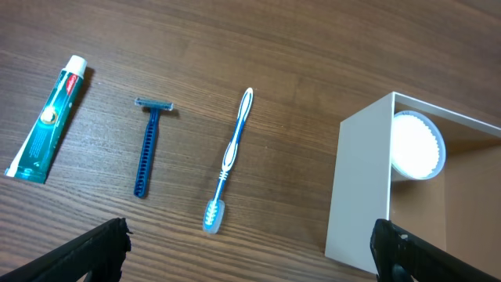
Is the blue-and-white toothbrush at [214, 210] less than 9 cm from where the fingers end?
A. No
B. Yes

A

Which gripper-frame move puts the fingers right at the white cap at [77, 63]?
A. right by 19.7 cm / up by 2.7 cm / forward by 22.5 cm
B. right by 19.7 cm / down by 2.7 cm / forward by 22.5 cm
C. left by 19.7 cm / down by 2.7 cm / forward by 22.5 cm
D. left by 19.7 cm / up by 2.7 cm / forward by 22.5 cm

D

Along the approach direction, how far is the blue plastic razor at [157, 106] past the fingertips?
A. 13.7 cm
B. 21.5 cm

B

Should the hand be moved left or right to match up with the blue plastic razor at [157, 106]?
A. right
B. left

B

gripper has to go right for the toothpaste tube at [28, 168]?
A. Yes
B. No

B

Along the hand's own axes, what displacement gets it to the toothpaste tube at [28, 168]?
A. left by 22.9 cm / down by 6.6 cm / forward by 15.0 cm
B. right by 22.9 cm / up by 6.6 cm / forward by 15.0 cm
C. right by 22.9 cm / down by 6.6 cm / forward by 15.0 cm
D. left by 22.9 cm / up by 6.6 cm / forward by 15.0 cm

A

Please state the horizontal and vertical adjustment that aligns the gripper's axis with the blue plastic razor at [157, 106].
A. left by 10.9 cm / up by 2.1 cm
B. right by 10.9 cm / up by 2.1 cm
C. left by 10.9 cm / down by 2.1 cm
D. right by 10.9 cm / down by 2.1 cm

C

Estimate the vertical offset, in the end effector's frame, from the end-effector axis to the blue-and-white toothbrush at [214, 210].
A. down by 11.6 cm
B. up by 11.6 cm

A

